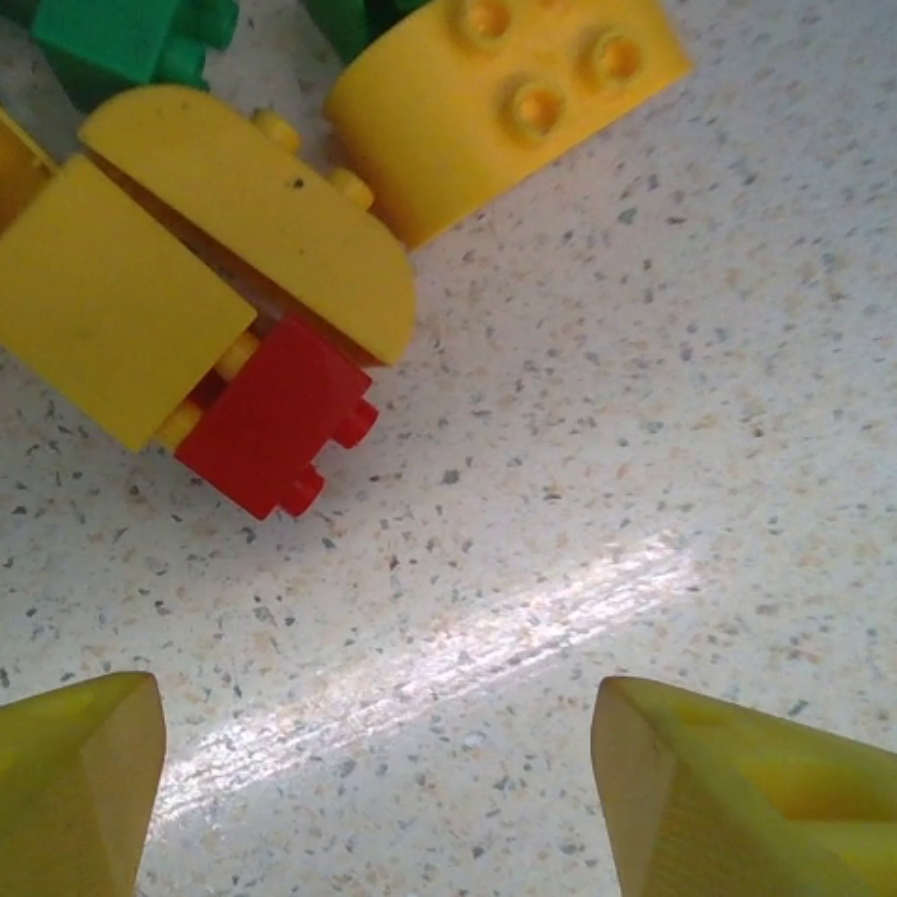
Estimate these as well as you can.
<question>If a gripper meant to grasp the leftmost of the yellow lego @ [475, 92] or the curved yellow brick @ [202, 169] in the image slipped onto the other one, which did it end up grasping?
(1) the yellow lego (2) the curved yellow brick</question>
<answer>(1) the yellow lego</answer>
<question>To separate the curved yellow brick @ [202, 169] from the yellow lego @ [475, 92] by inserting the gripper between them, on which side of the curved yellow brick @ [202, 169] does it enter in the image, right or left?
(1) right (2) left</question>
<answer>(1) right</answer>
